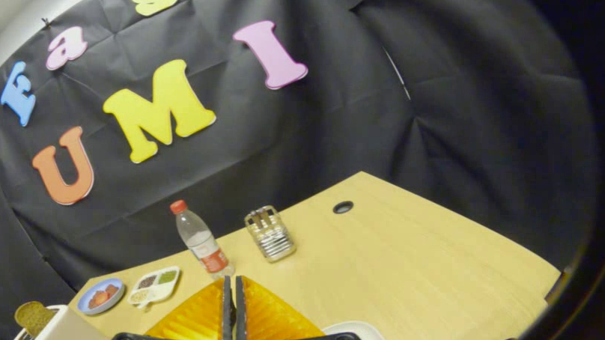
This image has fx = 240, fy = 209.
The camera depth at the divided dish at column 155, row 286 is 18.7 inches.
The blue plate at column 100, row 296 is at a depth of 16.9 inches.
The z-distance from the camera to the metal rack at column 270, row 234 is 19.8 inches.
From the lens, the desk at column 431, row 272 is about 12.4 inches away.
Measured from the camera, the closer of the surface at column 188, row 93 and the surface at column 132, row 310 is the surface at column 132, row 310.
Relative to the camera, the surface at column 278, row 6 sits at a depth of 28.7 inches.
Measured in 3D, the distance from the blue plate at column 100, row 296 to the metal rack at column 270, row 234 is 23.4 inches.
